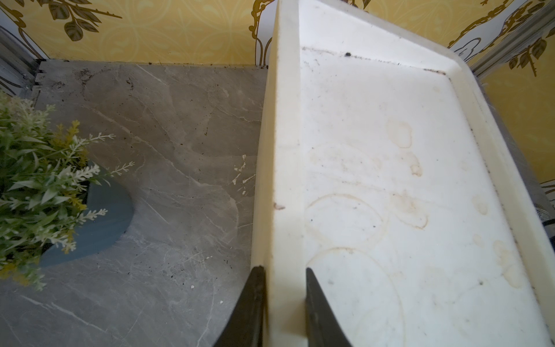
I'd like the distance from the camera to the point at (347, 178). About 5.4 in.
I'd like the distance from the camera to the point at (462, 28). About 19.6 in.
I'd like the distance from the camera to the point at (134, 69). About 15.6 in.
I'd like the distance from the camera to the point at (362, 28). About 6.4 in.
